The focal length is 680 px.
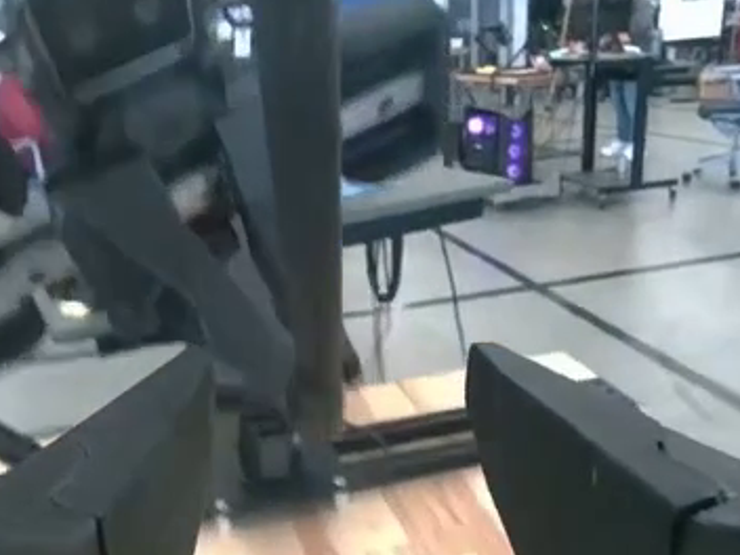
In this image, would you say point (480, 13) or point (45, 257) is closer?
point (45, 257)

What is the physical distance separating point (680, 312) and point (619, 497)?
3.439m

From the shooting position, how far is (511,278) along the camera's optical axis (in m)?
3.642

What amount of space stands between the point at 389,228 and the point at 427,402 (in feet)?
1.283

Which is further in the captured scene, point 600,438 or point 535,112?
point 535,112

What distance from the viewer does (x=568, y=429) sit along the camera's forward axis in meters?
0.081

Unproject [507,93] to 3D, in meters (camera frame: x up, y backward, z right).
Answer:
(1.344, -5.101, 0.981)

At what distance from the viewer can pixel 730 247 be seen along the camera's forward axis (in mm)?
4006

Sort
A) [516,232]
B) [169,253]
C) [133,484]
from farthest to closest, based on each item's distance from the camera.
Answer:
[516,232], [169,253], [133,484]

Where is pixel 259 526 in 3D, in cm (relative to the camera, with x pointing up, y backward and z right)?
(-21.6, -59.3, -9.7)

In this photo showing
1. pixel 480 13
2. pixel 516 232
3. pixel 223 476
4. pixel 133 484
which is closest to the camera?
pixel 133 484

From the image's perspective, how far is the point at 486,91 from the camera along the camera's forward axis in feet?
16.676

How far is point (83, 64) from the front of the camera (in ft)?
0.586

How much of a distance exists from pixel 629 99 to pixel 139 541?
543.0cm

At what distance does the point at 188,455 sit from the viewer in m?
0.087

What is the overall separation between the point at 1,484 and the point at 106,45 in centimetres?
15.0

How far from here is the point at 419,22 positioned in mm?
207

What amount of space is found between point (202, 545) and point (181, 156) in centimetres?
46.5

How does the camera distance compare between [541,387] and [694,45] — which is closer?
[541,387]

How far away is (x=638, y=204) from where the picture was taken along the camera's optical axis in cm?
488.7

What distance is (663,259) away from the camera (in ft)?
12.655

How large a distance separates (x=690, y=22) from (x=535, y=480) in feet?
19.443

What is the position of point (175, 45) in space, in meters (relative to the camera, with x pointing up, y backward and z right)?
(0.068, -0.192, -0.057)
